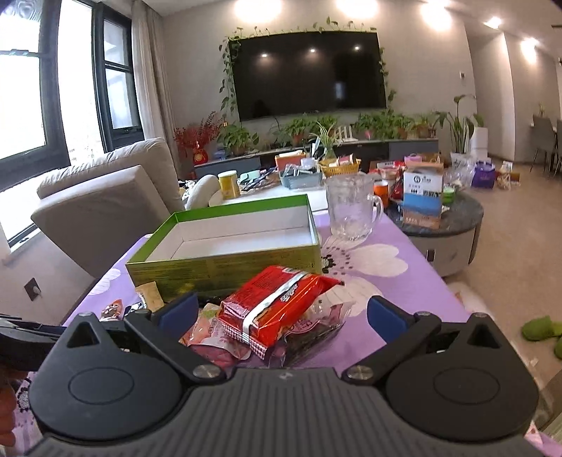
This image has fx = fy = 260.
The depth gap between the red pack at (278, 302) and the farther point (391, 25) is 1.82 m.
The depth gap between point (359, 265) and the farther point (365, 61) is 1.86 m.
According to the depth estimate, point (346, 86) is 2.35 m from the camera.
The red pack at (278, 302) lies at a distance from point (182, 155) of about 2.66 m.
